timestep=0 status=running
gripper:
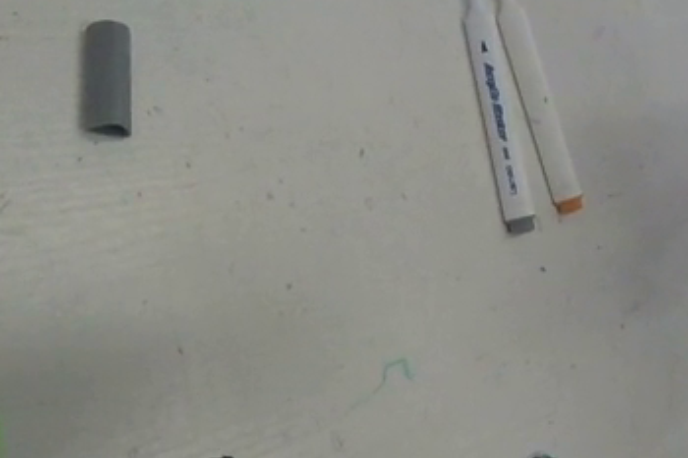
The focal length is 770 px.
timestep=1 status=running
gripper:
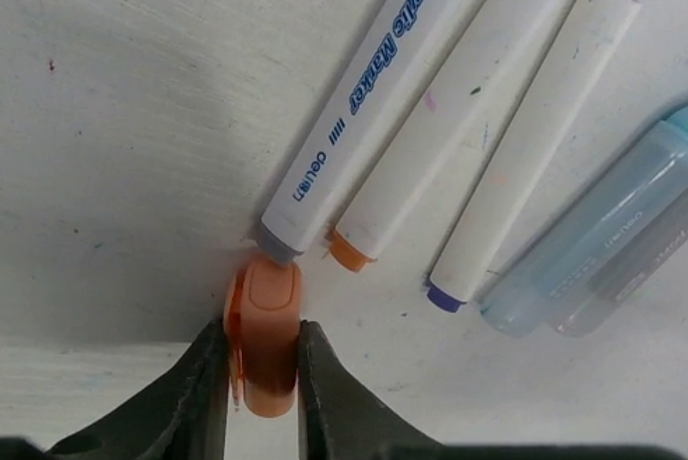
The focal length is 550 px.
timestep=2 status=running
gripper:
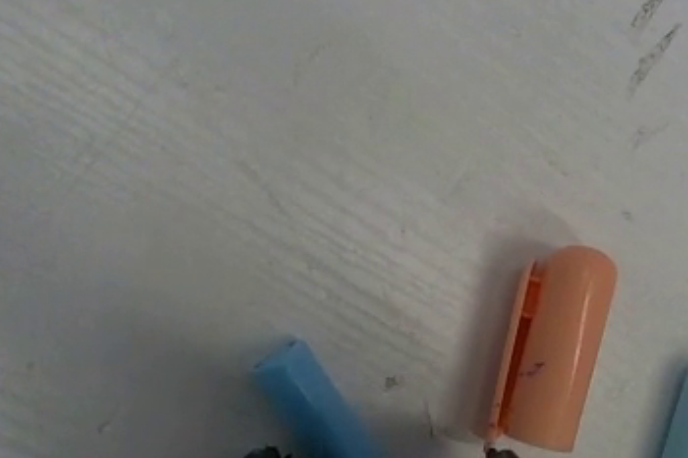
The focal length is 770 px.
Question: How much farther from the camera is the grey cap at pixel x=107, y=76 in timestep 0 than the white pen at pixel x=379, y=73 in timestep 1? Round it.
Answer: 11 centimetres

